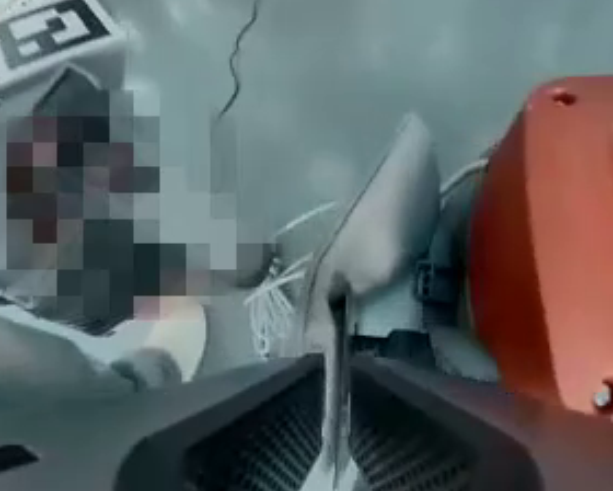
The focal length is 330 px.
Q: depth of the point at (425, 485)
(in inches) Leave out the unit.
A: 3
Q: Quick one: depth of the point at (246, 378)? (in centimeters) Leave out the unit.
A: 9
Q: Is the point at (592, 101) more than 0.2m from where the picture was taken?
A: No.
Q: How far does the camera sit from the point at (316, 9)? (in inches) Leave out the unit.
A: 39
